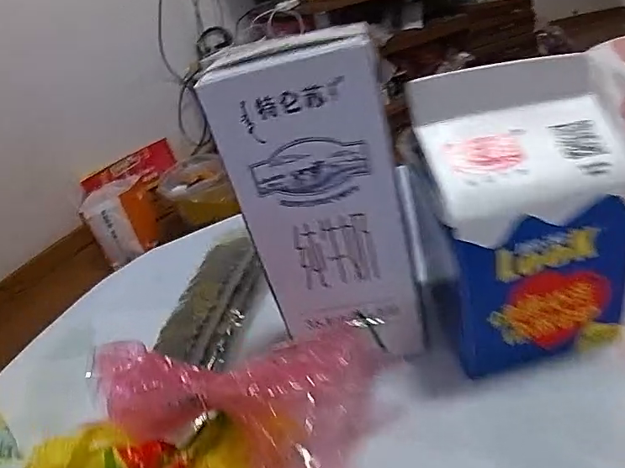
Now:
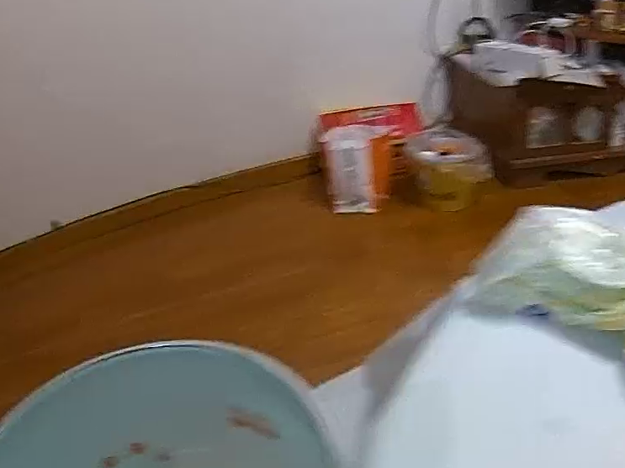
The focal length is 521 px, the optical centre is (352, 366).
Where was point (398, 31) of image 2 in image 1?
[133, 72]
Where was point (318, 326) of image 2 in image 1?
hidden
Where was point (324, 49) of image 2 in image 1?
[67, 117]
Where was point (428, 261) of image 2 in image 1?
hidden
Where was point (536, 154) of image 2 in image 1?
hidden
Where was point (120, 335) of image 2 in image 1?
out of view
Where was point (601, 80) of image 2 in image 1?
hidden
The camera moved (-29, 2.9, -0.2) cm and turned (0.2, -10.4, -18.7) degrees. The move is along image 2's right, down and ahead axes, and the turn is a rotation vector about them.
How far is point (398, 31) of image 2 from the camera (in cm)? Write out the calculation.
Match in image 1: (133, 72)
Lens distortion: too large to triangulate
Depth ≈ 161.5 cm
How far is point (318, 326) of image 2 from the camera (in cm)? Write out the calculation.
Match in image 1: hidden, so can't triangulate
Depth ≈ 126.0 cm
